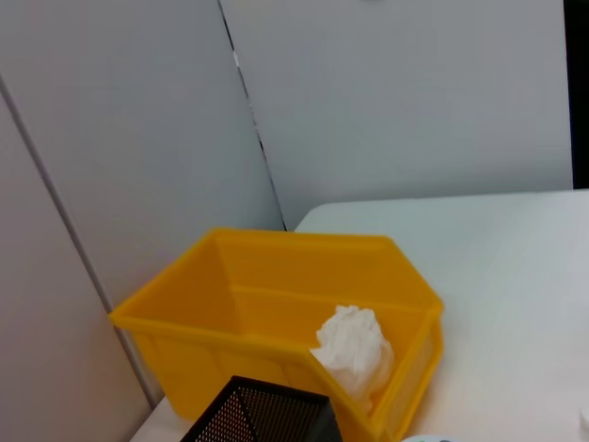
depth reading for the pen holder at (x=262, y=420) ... 36.6cm
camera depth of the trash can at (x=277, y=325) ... 53.9cm
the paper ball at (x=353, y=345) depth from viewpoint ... 42.7cm
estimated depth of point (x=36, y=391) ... 41.9cm
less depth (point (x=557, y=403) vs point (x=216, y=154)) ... point (x=557, y=403)
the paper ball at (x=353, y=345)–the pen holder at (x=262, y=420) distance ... 9.5cm
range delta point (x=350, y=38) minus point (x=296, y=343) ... 18.1cm
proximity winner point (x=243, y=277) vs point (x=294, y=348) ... point (x=294, y=348)
